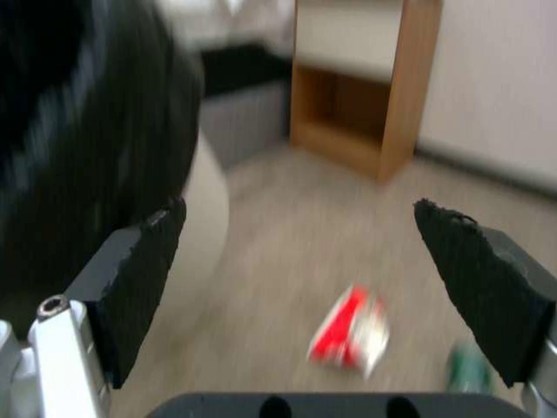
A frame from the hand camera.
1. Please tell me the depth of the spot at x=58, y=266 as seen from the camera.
21.5 centimetres.
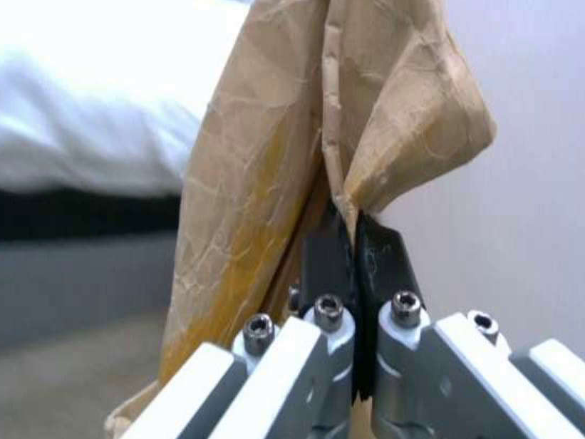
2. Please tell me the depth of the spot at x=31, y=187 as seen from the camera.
69.7 centimetres.
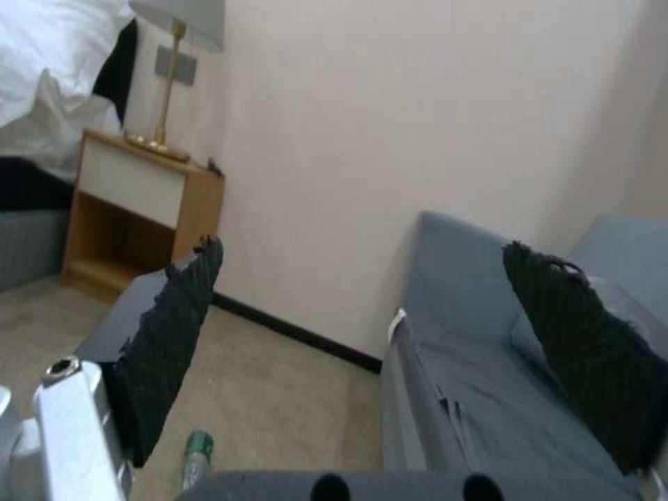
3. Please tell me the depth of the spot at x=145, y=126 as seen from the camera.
149.9 centimetres.
